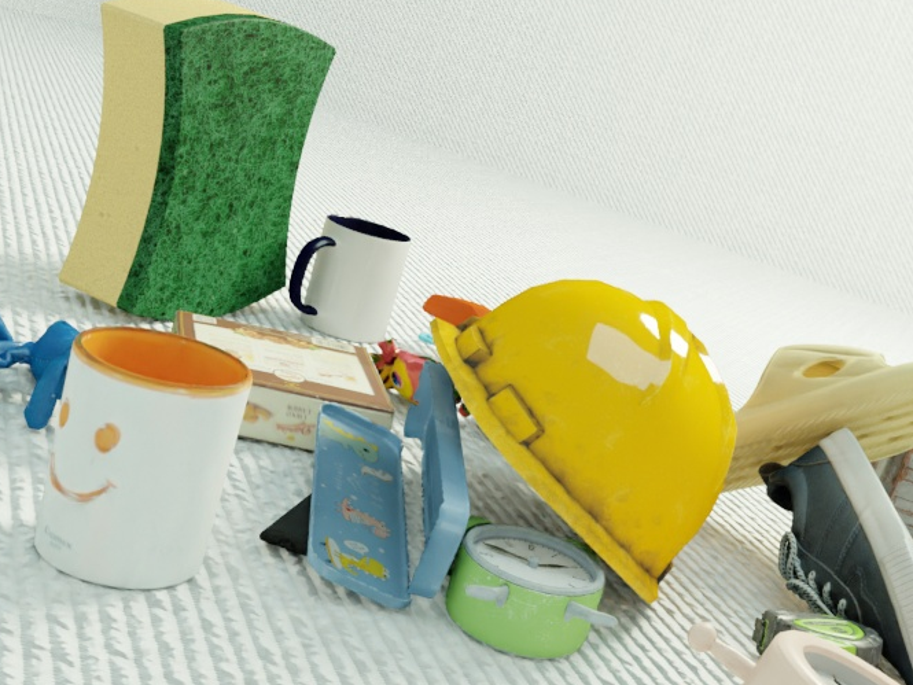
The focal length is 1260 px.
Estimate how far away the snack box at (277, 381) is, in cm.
88.1
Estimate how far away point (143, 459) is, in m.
0.57
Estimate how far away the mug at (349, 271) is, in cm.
113.3
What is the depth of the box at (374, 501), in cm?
73.0
